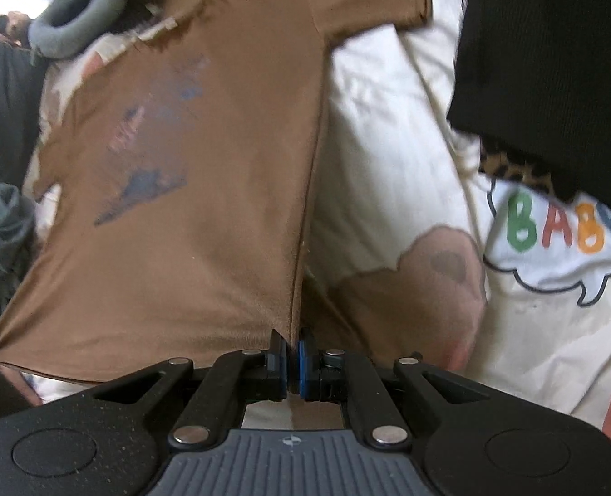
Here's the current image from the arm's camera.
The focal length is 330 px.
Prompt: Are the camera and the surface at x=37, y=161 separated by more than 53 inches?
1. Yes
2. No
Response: 2

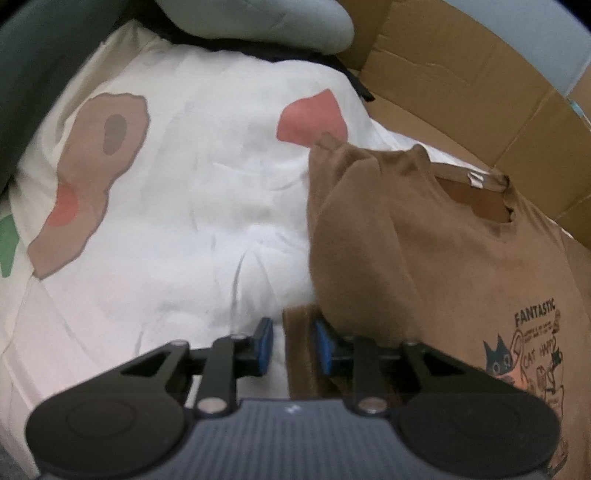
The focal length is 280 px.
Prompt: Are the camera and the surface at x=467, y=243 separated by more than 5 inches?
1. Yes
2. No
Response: 1

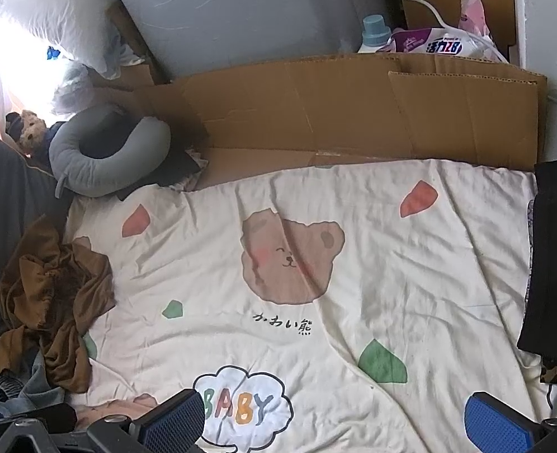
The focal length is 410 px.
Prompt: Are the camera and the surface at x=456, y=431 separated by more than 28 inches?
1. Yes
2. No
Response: 2

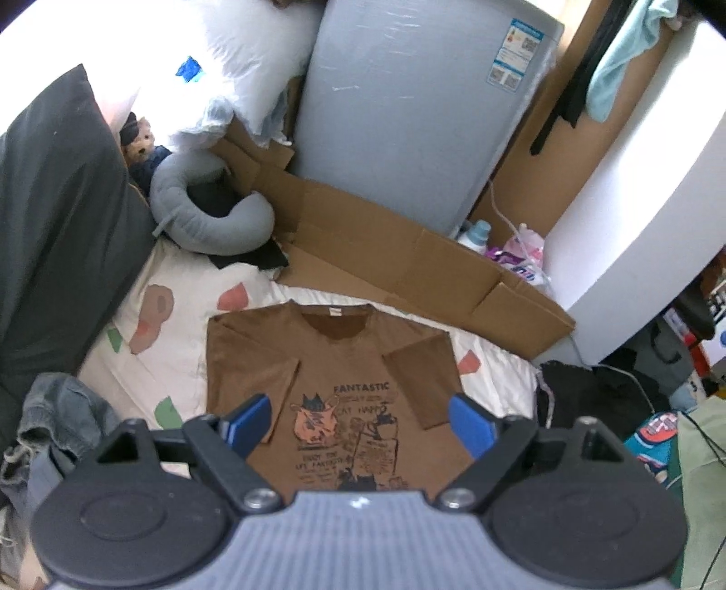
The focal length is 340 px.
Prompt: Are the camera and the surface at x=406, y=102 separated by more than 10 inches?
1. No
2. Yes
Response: 2

